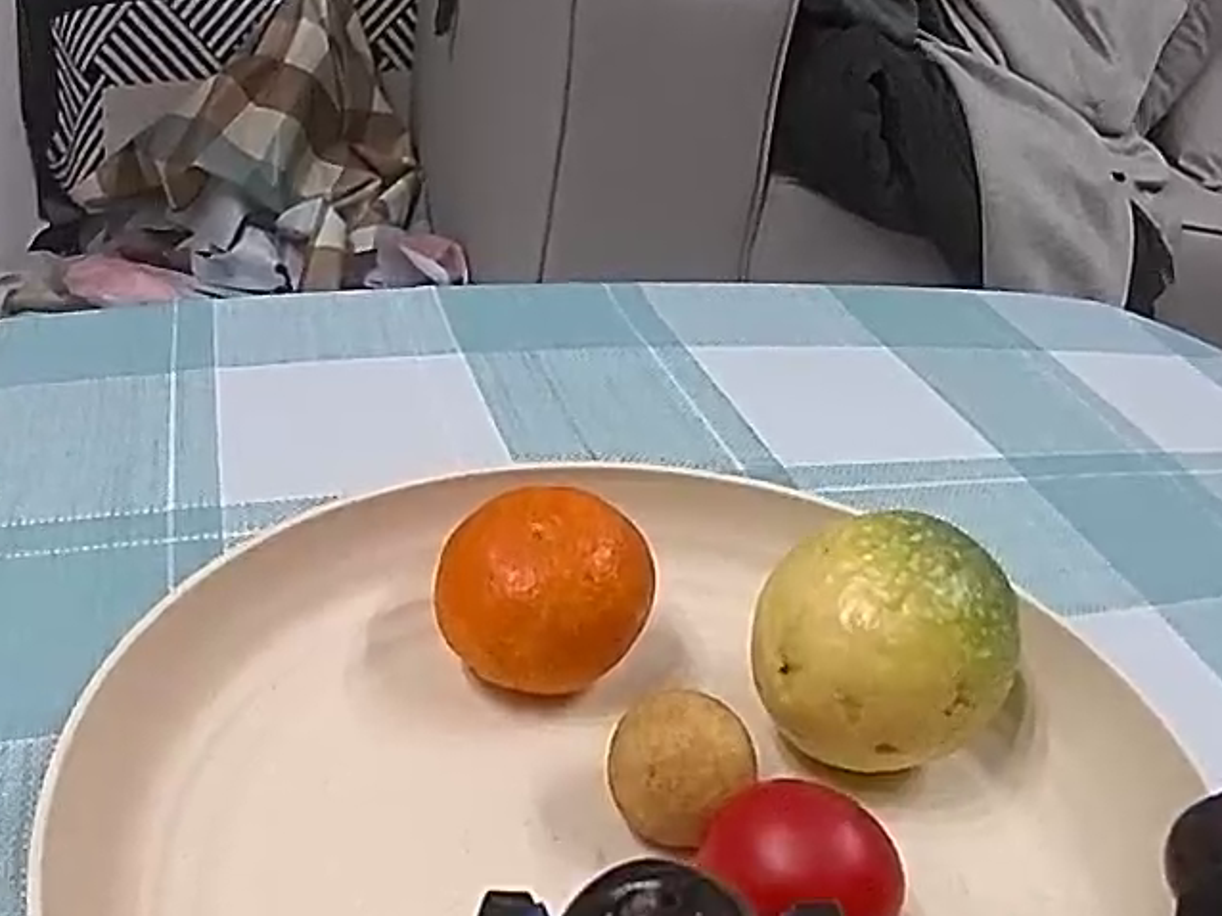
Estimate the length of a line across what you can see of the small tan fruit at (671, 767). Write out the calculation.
True size ~ 2.5 cm
Endpoints: (625, 820), (725, 706)
Size in pixels = sqrt((725 - 625)**2 + (820 - 706)**2) = 152 px
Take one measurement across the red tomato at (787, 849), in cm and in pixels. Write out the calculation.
True size ~ 3.2 cm
Endpoints: (717, 809), (900, 914)
Size in pixels = sqrt((900 - 717)**2 + (914 - 809)**2) = 211 px
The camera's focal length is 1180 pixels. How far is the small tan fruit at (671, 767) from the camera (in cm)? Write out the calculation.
Distance from the camera = focal length * true size / size in pixels = 1180 * 2.5 / 152 = 19.4 cm
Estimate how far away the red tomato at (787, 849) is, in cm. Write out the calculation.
Distance from the camera = focal length * true size / size in pixels = 1180 * 3.2 / 211 = 17.9 cm
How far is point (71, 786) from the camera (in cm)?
16.2
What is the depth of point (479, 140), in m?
1.060
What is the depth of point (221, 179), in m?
1.260
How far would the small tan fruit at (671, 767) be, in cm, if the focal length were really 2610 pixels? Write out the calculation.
Distance from the camera = focal length * true size / size in pixels = 2610 * 2.5 / 152 = 42.9 cm
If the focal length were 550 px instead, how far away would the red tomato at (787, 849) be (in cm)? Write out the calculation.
Distance from the camera = focal length * true size / size in pixels = 550 * 3.2 / 211 = 8.3 cm
